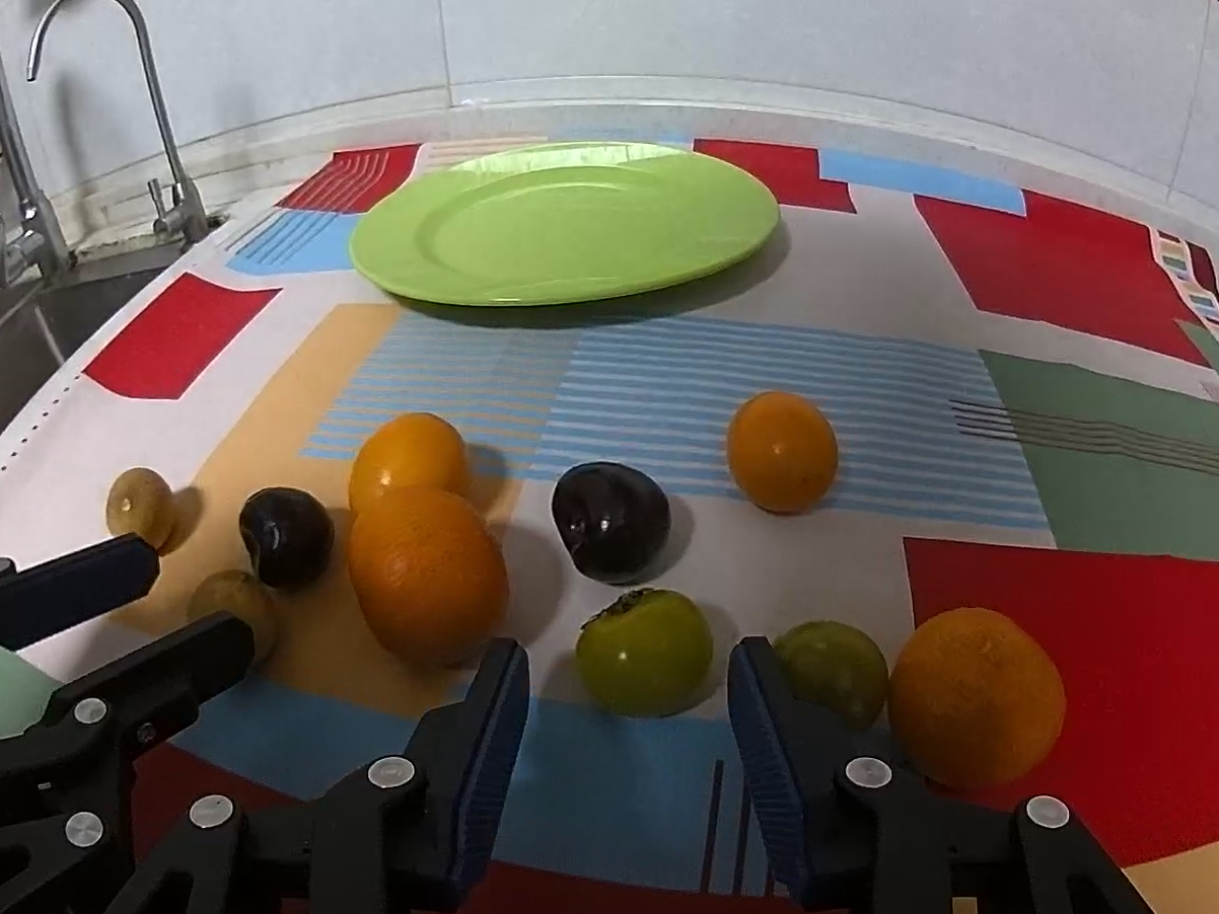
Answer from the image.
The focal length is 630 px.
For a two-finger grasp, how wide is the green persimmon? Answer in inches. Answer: 1.1 in
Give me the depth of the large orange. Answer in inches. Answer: 4.8 in
